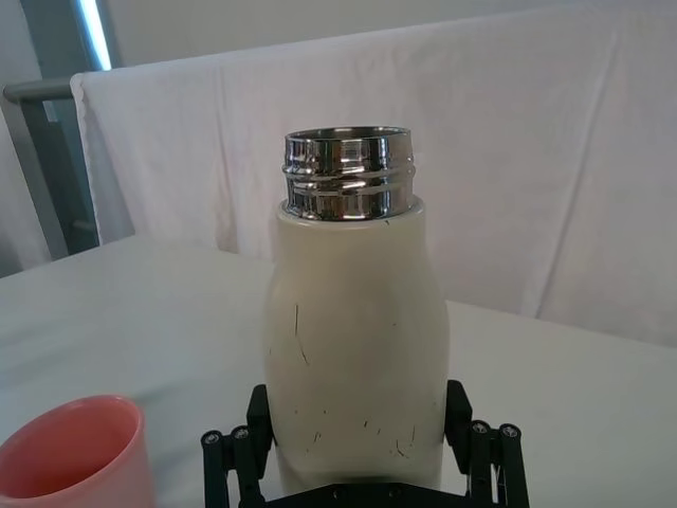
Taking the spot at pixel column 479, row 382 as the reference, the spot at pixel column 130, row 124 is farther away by 44.9 cm.
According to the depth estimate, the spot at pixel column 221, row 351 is 42.2 cm from the camera.
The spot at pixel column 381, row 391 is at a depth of 12.8 cm.
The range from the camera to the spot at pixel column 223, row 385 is 37.1 cm.
